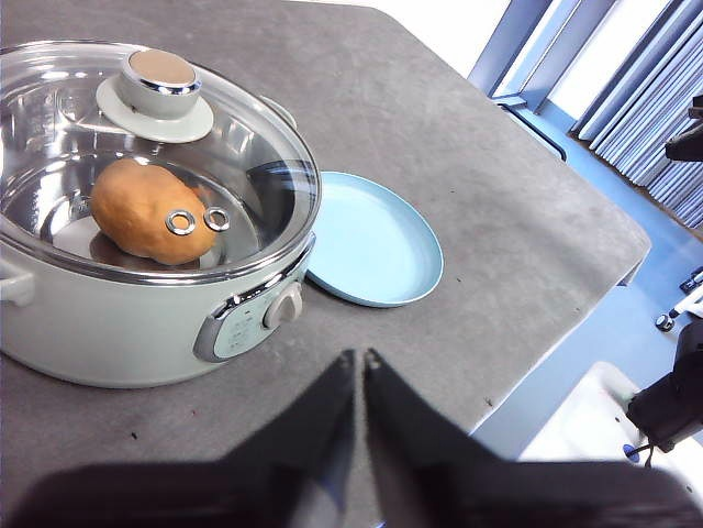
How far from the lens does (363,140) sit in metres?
0.730

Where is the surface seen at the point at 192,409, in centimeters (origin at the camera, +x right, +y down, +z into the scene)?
(-12.3, 10.7, 37.0)

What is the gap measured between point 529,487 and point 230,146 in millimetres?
430

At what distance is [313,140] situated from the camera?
0.680 metres

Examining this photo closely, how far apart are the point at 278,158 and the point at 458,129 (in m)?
0.542

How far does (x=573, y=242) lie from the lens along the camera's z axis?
0.769m

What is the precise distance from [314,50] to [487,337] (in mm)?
600

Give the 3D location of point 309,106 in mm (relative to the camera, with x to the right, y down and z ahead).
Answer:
(-74, -233, 734)

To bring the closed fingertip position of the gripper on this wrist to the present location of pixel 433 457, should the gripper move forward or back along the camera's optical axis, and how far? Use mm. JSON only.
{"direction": "back", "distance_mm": 54}

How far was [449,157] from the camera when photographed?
0.799 metres

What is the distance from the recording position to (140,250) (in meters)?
0.357

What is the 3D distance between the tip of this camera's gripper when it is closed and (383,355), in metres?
0.350

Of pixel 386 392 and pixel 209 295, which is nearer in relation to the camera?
pixel 386 392

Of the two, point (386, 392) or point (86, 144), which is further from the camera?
point (86, 144)

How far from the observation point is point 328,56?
879mm

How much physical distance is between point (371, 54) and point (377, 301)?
0.640 metres

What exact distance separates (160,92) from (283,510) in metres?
0.291

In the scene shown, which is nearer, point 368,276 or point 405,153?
point 368,276

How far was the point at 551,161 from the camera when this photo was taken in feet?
3.109

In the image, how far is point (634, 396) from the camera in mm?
559

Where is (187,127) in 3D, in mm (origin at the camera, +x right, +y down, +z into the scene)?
(-109, -87, 318)

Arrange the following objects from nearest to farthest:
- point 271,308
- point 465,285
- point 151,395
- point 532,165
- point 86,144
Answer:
point 271,308, point 151,395, point 86,144, point 465,285, point 532,165

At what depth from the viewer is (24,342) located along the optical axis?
1.008ft

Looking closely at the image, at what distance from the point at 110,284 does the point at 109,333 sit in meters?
0.041

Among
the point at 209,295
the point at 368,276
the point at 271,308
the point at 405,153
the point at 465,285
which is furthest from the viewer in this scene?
the point at 405,153

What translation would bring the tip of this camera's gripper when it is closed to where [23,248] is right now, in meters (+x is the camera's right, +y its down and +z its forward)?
(-0.172, -0.035, 0.124)

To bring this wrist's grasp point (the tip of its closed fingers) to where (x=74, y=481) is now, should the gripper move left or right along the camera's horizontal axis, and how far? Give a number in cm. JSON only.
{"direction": "left", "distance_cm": 3.1}
